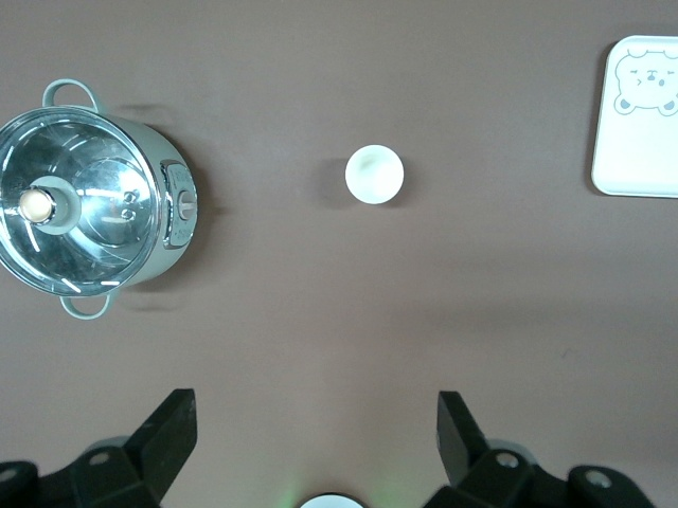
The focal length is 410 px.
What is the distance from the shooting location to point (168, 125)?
629mm

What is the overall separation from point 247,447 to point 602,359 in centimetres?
60.5

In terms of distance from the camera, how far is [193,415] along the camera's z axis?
15.3 cm

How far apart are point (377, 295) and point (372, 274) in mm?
35

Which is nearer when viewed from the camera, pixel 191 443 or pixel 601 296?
pixel 191 443

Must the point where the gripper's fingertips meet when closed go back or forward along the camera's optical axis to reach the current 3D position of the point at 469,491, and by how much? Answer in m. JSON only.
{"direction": "back", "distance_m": 0.075}

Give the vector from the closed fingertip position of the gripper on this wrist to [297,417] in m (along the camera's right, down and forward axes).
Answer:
(-0.066, 0.206, 0.527)

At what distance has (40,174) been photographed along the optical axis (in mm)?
543

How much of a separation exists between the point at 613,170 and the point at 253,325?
0.60 m

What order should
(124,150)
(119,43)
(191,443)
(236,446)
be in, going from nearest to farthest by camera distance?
(191,443), (124,150), (119,43), (236,446)

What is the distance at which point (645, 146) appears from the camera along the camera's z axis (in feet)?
1.96

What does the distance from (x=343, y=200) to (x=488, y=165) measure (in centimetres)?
22.5

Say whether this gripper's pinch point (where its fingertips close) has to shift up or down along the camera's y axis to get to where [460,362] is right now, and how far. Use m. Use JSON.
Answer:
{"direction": "down", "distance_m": 0.106}

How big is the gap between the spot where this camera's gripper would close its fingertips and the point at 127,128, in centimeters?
49.9

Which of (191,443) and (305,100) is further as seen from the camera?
(305,100)

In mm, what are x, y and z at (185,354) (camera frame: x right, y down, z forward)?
(-261, 160, 683)

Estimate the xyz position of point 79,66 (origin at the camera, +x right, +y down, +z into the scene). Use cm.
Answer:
(-40.1, -29.5, 62.2)

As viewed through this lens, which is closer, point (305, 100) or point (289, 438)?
point (305, 100)

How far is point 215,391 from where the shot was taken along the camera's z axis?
69.1 centimetres

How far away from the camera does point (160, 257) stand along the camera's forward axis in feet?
1.83

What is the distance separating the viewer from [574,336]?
2.127ft

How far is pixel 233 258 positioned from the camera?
0.66 m

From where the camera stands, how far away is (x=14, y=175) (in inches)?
20.64

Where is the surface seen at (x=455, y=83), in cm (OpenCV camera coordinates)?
(16.6, -25.9, 60.1)

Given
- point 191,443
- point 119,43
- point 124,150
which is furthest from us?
point 119,43

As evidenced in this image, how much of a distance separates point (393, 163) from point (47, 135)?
1.463 feet

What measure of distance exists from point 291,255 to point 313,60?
0.965 feet
